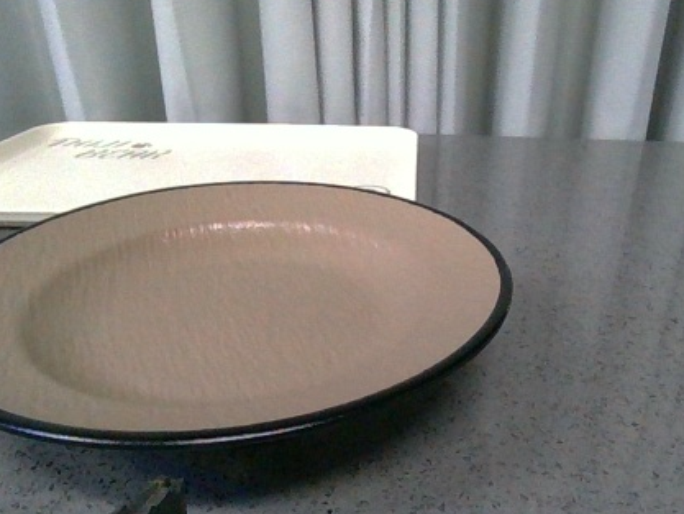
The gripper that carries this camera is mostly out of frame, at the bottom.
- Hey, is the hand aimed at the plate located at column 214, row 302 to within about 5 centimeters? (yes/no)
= no
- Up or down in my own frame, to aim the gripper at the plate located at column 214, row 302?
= down
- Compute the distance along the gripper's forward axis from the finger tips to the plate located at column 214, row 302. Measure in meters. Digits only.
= 0.200
